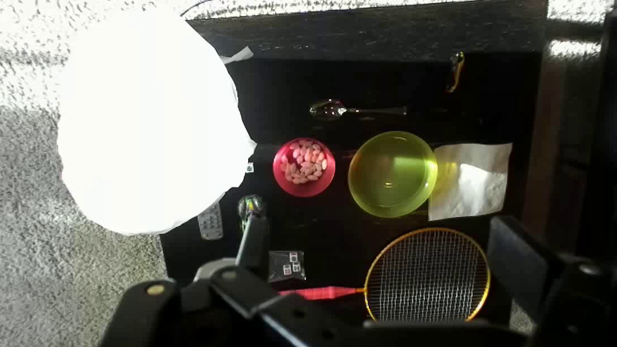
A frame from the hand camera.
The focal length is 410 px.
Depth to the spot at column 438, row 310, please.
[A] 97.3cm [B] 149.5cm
[A] 97.3cm

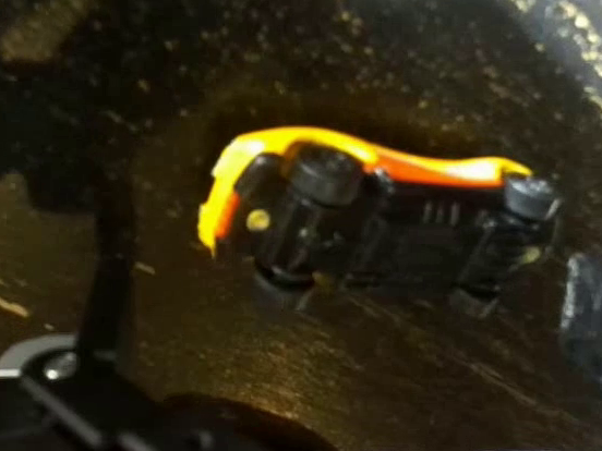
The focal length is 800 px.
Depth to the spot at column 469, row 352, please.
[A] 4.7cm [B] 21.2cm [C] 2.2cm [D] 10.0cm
[B] 21.2cm

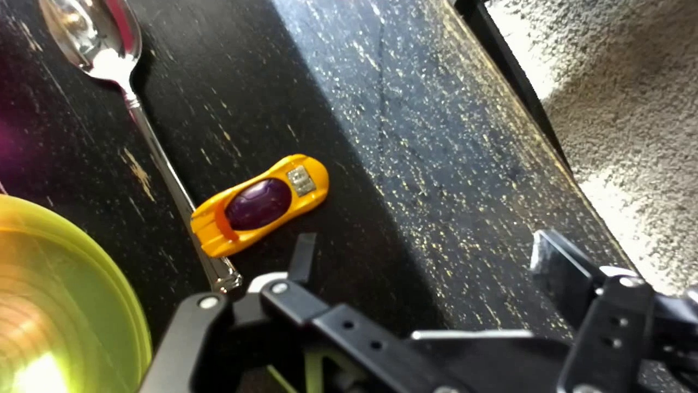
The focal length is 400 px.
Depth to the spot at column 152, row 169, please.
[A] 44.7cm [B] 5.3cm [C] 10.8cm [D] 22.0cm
[D] 22.0cm

